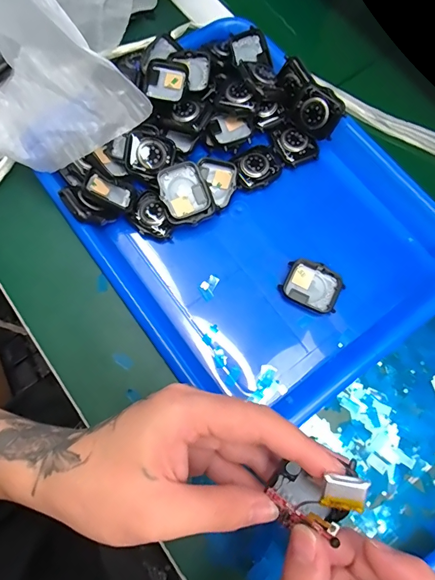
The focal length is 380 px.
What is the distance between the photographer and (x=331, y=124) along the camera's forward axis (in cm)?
33.4

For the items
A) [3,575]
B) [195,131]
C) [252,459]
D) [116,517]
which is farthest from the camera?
[195,131]

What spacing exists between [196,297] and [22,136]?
18.5cm

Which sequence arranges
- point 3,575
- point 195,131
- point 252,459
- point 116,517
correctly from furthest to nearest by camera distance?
point 195,131 → point 3,575 → point 252,459 → point 116,517

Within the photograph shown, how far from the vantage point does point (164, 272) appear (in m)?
0.325

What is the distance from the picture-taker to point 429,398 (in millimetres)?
301

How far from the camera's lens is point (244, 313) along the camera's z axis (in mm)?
318

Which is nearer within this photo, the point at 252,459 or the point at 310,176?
the point at 252,459

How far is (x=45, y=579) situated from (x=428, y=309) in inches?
13.95

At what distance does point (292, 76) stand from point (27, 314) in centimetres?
31.0

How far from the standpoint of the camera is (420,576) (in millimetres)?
154

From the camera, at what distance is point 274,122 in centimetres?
35.3

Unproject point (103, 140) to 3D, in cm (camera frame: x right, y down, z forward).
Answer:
(-9.3, -12.2, 31.2)

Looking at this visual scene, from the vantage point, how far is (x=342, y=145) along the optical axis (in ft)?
1.114

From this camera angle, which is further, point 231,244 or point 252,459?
point 231,244

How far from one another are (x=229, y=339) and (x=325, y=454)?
0.146m

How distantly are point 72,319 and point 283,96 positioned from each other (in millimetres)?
268

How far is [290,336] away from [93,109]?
0.793ft

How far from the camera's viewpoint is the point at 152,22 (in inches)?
15.76

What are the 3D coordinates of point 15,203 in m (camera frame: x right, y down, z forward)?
(-0.180, -0.077, 0.343)

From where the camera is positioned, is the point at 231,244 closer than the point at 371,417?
No

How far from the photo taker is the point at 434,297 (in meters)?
0.294

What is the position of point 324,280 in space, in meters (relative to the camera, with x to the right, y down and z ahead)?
(0.089, -0.008, 0.319)
